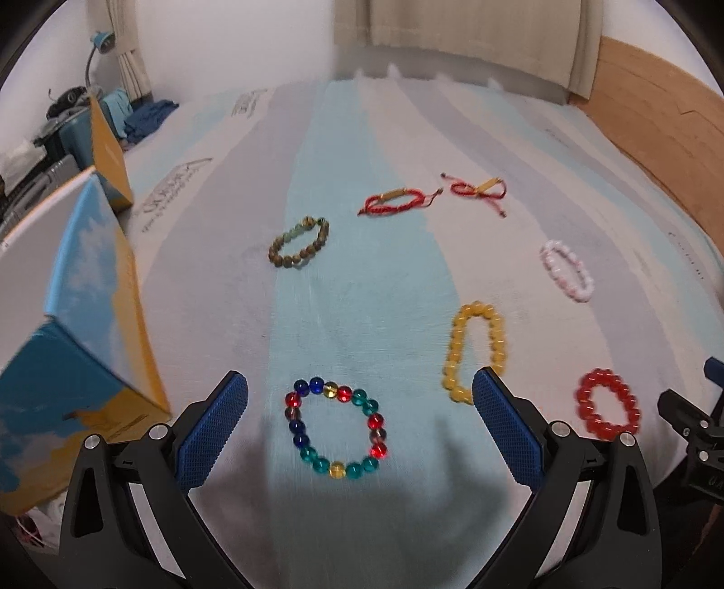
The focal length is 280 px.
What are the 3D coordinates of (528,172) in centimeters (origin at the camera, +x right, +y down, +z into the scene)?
(30.8, -22.8, 40.2)

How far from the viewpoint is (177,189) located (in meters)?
0.365

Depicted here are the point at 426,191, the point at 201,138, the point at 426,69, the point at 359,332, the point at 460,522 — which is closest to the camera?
the point at 460,522

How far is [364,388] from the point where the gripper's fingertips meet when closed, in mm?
49

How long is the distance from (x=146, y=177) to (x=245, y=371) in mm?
567

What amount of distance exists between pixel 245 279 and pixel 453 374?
0.183 metres

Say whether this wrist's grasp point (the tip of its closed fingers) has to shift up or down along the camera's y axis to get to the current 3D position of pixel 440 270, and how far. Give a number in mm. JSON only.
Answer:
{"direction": "up", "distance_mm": 58}

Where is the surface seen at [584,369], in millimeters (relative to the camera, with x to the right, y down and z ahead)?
(187, 60, 169)

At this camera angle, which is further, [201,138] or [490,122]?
[490,122]

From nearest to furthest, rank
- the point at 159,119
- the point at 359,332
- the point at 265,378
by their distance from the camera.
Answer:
the point at 265,378, the point at 359,332, the point at 159,119

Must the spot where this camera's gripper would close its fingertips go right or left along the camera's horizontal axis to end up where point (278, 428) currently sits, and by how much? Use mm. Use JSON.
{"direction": "left", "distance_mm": 51}

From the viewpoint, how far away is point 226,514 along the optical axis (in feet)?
0.375

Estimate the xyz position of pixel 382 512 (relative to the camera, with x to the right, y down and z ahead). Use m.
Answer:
(0.013, 0.122, 0.123)

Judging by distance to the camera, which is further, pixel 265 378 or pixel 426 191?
pixel 426 191

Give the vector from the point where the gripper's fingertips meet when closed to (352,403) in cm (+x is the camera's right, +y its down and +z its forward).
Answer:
(-0.4, 3.2, 3.6)

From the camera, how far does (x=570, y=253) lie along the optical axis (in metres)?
0.245

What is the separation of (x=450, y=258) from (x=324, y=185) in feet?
0.624

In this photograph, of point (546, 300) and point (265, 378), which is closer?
point (265, 378)

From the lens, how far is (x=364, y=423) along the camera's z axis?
15.9cm

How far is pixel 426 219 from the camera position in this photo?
27.8 centimetres

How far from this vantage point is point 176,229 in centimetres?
28.1

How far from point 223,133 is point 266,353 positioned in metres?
0.667

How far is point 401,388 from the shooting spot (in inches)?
6.79

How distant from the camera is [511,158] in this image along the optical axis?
0.444 m

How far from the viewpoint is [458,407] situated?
0.534 feet

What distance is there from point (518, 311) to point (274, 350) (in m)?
0.195

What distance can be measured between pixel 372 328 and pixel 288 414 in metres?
0.084
